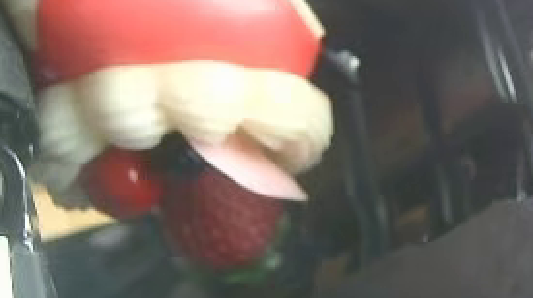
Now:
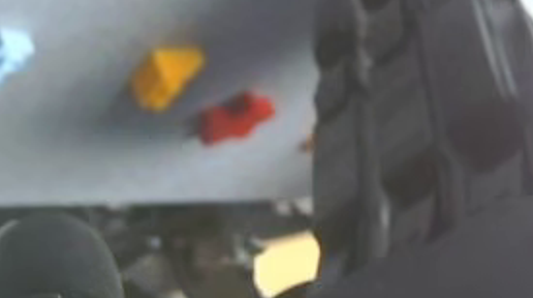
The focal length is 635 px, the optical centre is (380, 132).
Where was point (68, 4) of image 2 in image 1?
out of view
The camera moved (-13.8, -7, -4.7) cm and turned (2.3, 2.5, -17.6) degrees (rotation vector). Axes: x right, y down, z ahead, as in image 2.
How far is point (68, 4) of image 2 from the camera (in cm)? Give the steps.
Match in image 1: out of view, so can't triangulate
Estimated depth ≈ 28.9 cm
